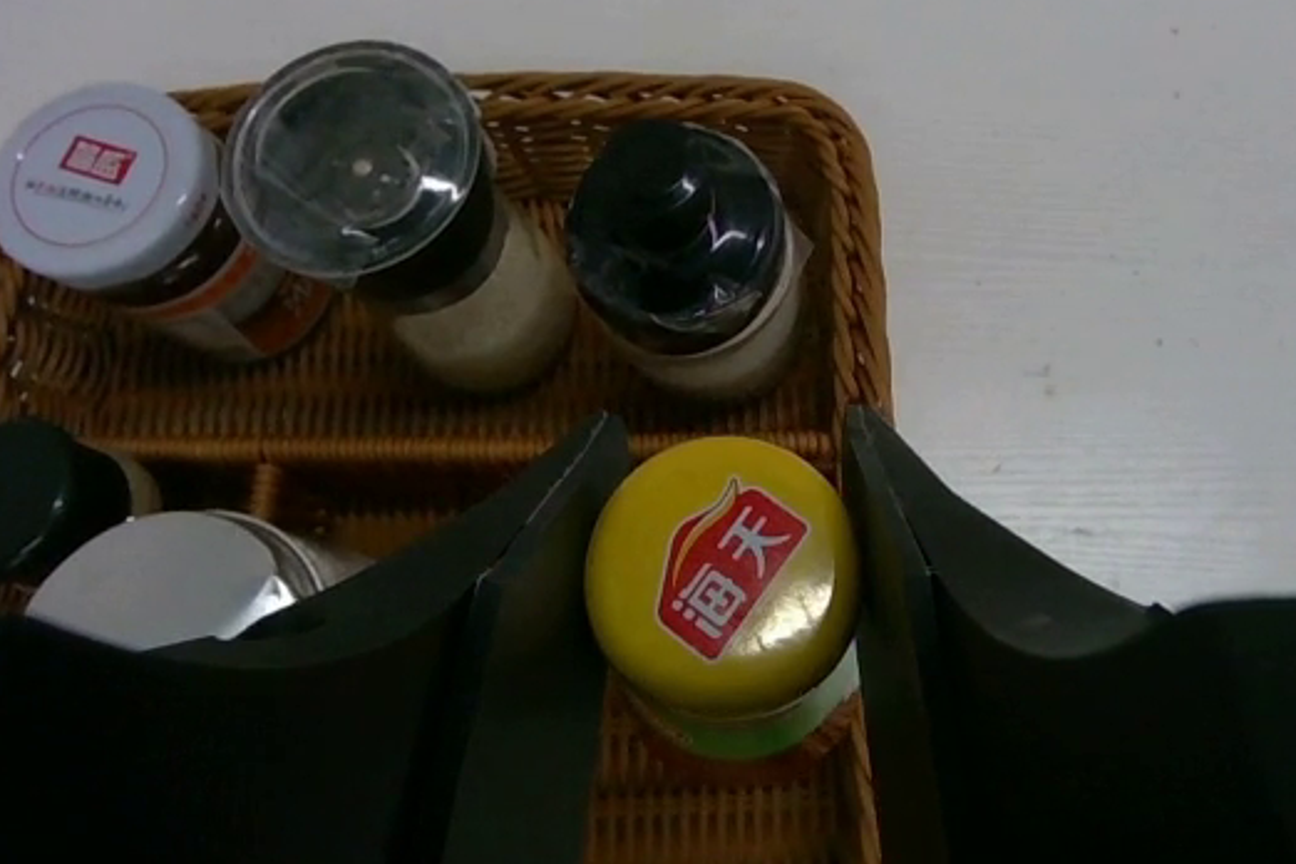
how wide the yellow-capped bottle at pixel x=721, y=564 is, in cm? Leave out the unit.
2.9
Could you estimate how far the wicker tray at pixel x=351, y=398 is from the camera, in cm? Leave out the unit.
35.1
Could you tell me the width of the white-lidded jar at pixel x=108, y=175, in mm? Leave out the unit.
60
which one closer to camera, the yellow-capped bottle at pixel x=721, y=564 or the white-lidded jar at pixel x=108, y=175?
yellow-capped bottle
